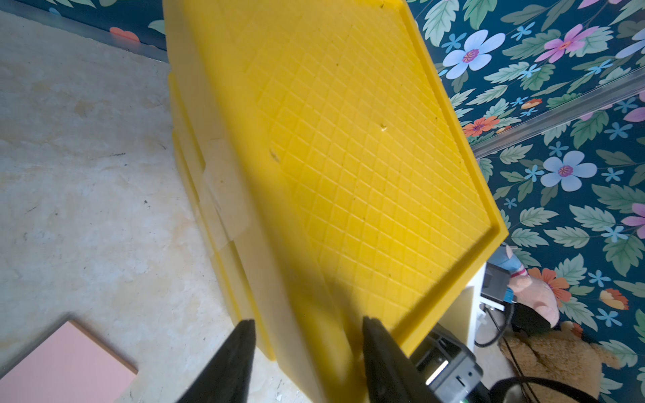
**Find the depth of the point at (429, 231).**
The range from the camera to the point at (429, 231) is 14 cm.

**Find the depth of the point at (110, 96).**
The range from the camera to the point at (110, 96) is 27 cm.

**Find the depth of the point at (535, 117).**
The range from the camera to the point at (535, 117) is 57 cm.

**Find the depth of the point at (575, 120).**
The range from the camera to the point at (575, 120) is 53 cm.

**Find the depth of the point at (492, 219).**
The range from the camera to the point at (492, 219) is 18 cm.

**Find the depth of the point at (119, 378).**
The range from the camera to the point at (119, 378) is 21 cm.

